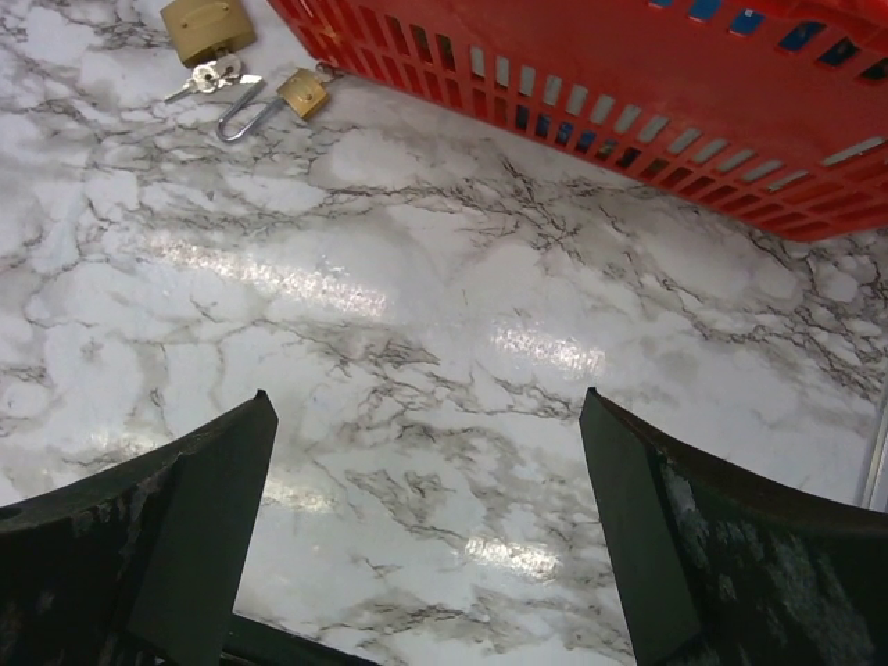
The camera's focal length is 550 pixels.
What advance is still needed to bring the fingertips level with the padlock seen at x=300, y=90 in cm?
The approach-axis offset between the TCP and the padlock seen at x=300, y=90 is 30 cm.
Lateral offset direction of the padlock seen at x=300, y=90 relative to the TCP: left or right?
From the hand's current position, the padlock seen at x=300, y=90 is to the left.
